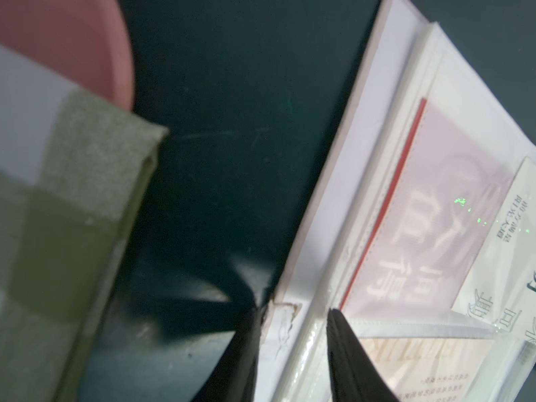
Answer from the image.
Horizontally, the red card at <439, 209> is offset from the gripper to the right.
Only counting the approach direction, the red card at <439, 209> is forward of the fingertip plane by 3.6 centimeters.
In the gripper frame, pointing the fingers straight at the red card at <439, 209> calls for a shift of 7.3 centimeters right and 3.1 centimeters up.
